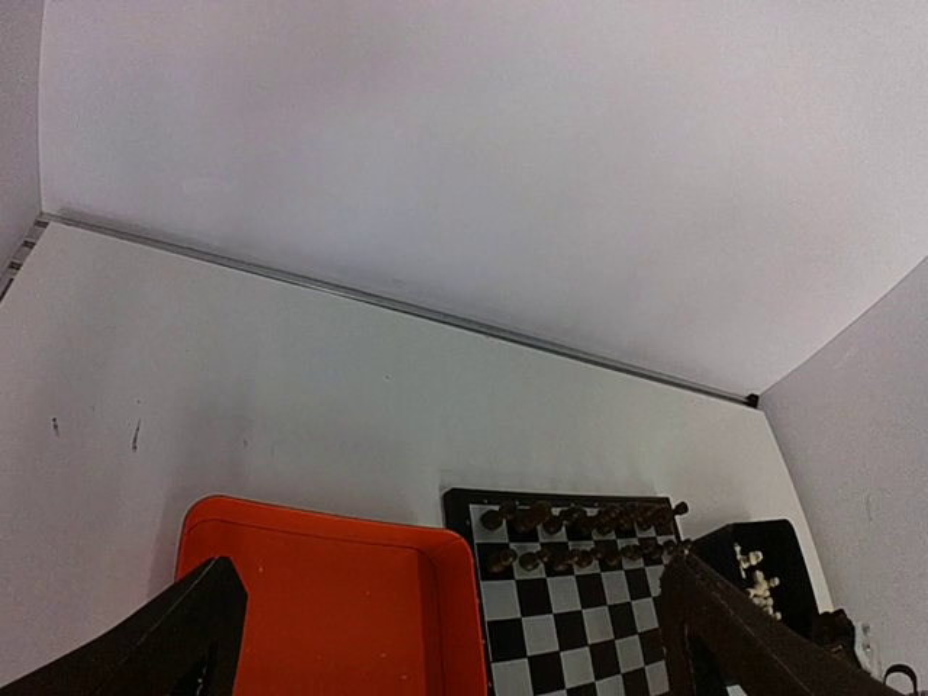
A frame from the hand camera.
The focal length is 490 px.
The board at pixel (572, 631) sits 0.33 m from the gripper's fingertips.
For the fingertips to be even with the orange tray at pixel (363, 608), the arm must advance 0.13 m.
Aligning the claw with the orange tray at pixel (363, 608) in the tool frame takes 0.06 m left and 0.21 m down.
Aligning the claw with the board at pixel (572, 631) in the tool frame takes 0.10 m right and 0.28 m down.
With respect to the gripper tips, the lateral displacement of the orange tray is 0.06 m left.
